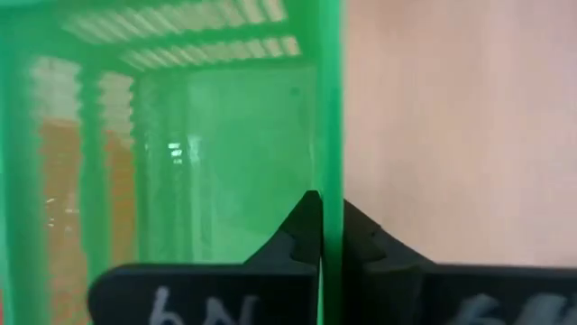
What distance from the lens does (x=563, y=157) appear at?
177 millimetres

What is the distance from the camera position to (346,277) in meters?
0.068

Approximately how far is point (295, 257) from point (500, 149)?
0.178 m

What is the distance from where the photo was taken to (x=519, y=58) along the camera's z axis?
0.598 ft

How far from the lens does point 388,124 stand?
0.605 feet

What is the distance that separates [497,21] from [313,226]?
19.7 centimetres

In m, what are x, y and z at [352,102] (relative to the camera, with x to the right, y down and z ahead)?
(0.041, -0.039, 0.186)

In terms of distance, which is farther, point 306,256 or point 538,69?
point 538,69

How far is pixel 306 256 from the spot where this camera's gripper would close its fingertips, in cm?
4.7

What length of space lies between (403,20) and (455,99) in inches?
2.40

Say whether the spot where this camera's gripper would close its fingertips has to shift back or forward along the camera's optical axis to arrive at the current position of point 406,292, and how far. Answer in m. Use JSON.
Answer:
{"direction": "back", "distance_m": 0.069}

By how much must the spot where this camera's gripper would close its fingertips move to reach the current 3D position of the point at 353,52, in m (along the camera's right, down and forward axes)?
(0.032, -0.090, 0.079)

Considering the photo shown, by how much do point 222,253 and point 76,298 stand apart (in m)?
0.095

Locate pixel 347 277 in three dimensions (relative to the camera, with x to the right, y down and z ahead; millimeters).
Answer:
(14, 26, 67)

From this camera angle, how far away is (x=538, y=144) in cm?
17.9

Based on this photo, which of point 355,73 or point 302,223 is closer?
point 302,223

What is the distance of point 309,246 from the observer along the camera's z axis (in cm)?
6.7

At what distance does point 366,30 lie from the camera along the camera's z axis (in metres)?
0.189

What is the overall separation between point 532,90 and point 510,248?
99 millimetres

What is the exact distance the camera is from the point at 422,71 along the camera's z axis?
185 mm

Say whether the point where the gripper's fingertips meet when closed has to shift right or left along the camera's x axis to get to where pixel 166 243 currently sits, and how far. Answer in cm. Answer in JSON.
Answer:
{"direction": "left", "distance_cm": 9.5}

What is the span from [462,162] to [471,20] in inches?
3.59

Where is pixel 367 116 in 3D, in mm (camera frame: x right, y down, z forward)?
(50, -29, 185)

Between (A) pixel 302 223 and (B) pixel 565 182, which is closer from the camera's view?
(A) pixel 302 223

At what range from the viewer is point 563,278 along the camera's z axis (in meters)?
0.034
